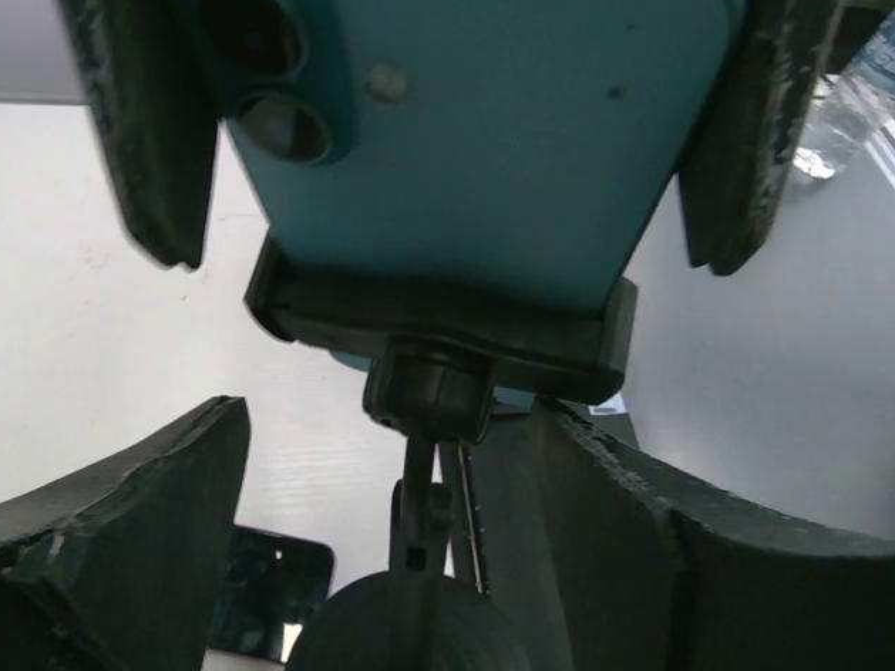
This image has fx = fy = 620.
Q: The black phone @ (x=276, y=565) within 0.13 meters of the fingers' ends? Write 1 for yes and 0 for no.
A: 0
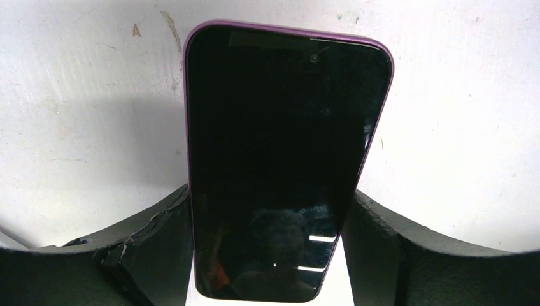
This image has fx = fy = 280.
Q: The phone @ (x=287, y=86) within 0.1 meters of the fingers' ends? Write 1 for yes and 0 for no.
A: 1
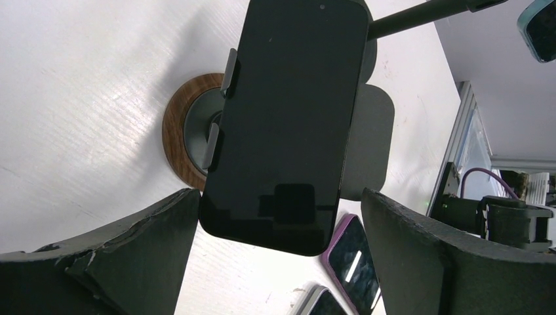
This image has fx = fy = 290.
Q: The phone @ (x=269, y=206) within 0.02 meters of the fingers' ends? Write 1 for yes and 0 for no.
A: 1
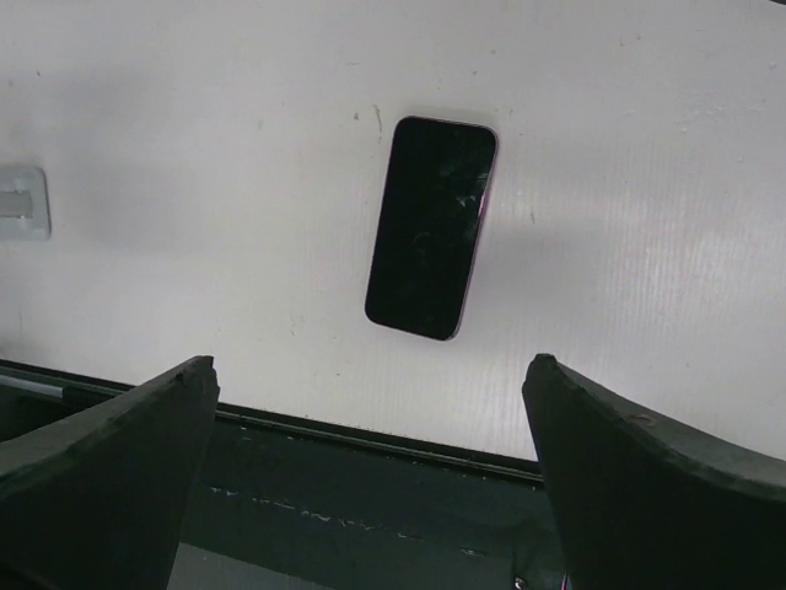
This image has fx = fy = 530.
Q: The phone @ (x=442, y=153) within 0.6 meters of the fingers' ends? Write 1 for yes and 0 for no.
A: 1
